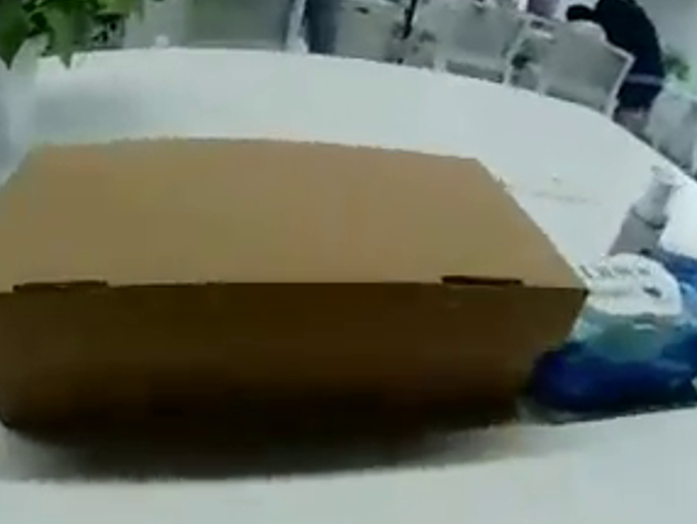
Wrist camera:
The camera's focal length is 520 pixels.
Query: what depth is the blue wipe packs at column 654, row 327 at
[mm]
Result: 276 millimetres
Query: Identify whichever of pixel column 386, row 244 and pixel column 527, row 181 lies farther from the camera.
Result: pixel column 527, row 181
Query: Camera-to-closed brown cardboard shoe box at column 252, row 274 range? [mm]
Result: 197 millimetres
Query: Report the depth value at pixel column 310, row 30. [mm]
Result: 2766 millimetres
